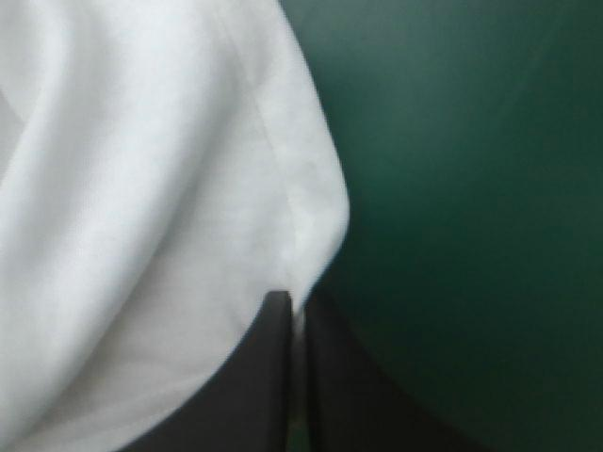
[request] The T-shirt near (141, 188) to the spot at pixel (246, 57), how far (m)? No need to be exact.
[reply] 0.04
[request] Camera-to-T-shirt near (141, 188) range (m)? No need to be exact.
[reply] 0.11
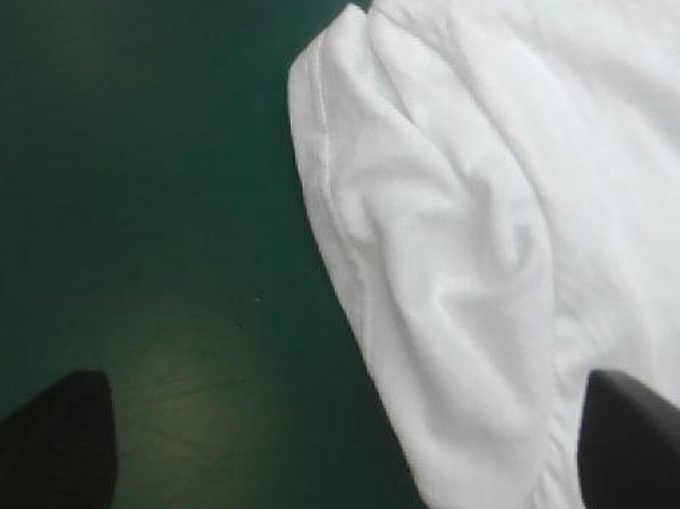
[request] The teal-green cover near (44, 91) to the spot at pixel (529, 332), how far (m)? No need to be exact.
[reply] 0.22
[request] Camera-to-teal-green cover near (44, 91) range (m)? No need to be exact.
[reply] 0.30
